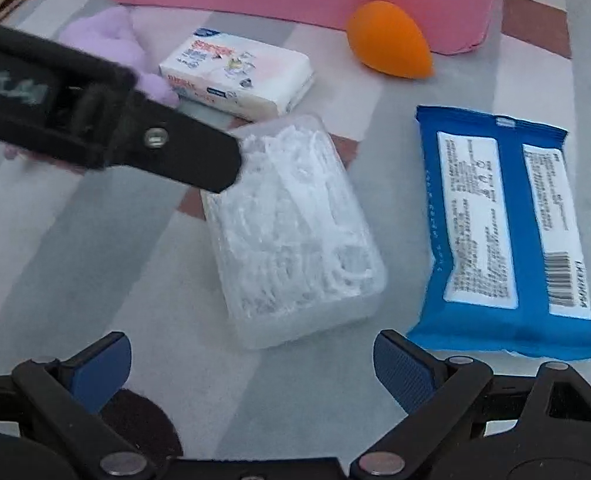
How far off is the point at [365, 32] from whoever took this picture?
A: 11.9 cm B: 21.8 cm
B: 21.8 cm
what's the real distance the point at [88, 414] to the point at [462, 415]
A: 6.7 cm B: 3.2 cm
A: 6.7 cm
The point at [88, 414] — depth?
A: 3.5 cm B: 11.8 cm C: 6.4 cm
C: 6.4 cm
Report the point-to-point distance between the point at [365, 32] and the point at [159, 259].
A: 26.7 cm B: 16.2 cm
B: 16.2 cm
how far away is the point at [357, 104] from the camera in this shot
A: 12.0 cm B: 23.1 cm
B: 23.1 cm
From where this photo was taken, how far away is the point at [462, 415]?
A: 4.9 cm B: 7.2 cm C: 3.3 cm
B: 7.2 cm
For the log: distance between the point at [371, 270] and the point at [321, 16]?
A: 10.9 cm B: 17.8 cm
B: 17.8 cm
Depth estimate for the point at [371, 270], please.
A: 16.0 cm B: 29.1 cm
A: 16.0 cm
